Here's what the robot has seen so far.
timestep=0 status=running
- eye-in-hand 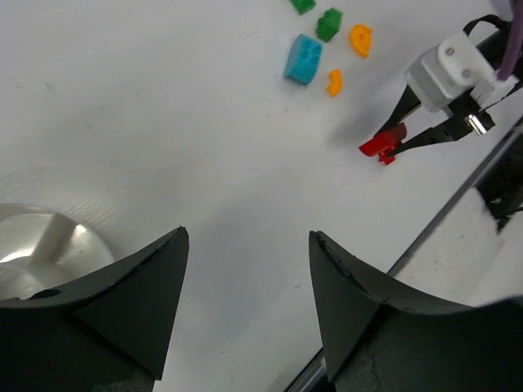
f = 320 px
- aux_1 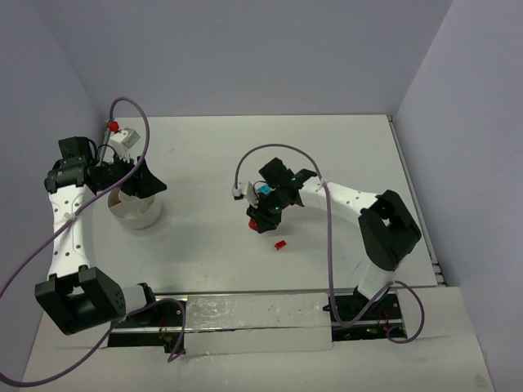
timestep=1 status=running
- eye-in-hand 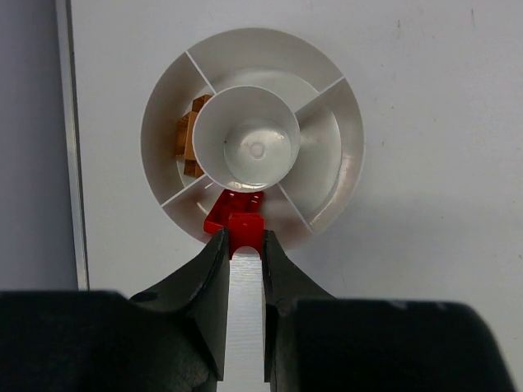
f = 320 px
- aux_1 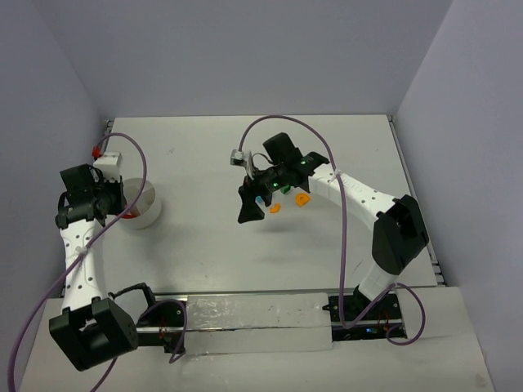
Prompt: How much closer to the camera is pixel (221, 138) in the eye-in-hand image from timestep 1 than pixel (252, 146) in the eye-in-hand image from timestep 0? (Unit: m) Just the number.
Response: 0.157

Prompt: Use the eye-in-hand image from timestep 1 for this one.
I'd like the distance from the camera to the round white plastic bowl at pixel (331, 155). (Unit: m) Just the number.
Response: 0.280

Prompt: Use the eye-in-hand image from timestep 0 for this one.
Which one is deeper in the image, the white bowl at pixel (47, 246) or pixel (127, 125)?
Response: pixel (127, 125)

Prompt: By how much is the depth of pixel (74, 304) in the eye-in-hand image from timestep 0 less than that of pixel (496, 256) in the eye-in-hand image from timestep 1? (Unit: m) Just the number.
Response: 0.229

